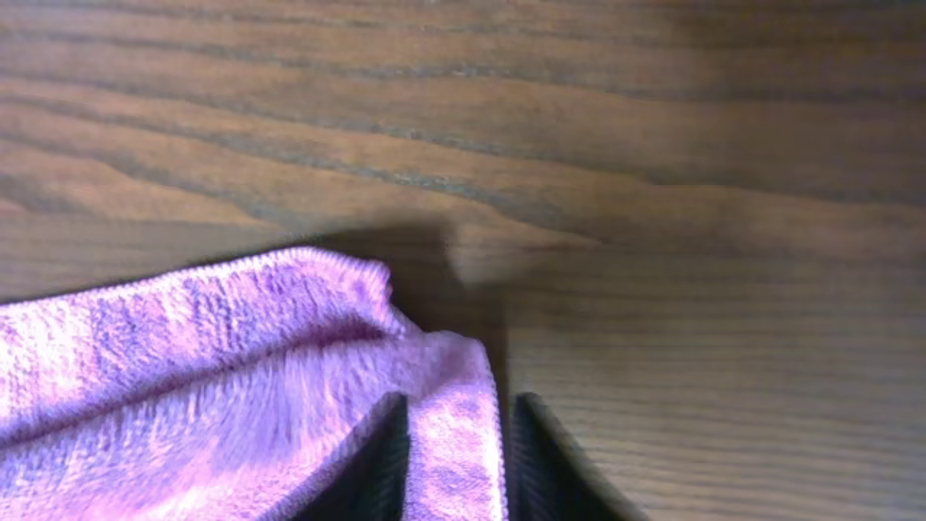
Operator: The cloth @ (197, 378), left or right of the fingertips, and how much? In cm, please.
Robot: left 8 centimeters
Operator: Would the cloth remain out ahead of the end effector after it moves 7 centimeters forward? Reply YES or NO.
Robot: NO
